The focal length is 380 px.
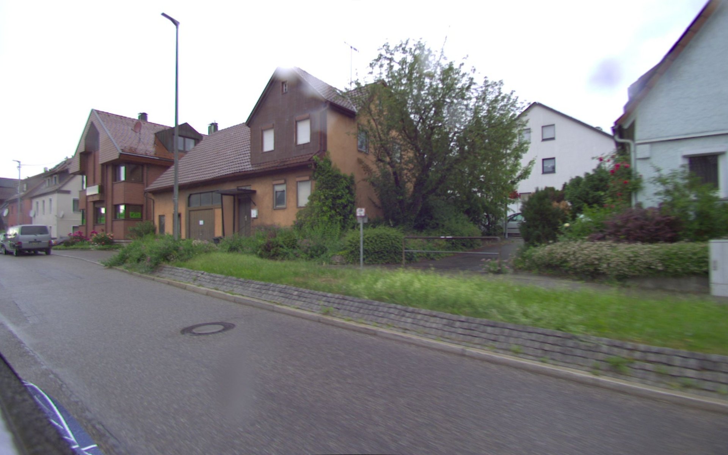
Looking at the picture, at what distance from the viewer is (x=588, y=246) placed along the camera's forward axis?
28.4 feet

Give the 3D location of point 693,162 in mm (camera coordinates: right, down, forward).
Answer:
(7766, -1432, 8756)

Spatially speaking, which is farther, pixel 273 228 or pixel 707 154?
pixel 273 228

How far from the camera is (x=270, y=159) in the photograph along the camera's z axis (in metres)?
17.8

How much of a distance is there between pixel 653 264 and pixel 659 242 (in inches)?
29.0

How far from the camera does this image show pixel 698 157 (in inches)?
342

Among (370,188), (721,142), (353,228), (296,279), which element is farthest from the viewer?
(370,188)

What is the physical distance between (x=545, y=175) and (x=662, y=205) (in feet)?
84.6

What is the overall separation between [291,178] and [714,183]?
1388 cm

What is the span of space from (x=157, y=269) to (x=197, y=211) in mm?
10321

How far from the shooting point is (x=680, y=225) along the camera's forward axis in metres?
7.71

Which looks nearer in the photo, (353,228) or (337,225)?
(337,225)

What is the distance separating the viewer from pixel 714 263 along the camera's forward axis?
683 cm

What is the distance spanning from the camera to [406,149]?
1529cm

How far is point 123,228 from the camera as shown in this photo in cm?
2787

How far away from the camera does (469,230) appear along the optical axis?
1738 centimetres

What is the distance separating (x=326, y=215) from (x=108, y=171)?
932 inches

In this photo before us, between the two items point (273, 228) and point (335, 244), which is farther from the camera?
point (273, 228)

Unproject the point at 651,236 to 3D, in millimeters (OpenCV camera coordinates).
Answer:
(6084, 204, 7855)

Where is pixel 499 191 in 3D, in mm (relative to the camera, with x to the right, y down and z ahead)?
(7771, -1847, 20794)

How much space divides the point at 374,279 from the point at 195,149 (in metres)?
24.4

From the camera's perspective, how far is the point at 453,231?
16.5 metres

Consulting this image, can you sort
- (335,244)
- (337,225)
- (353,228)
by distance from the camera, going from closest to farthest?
(335,244) → (337,225) → (353,228)
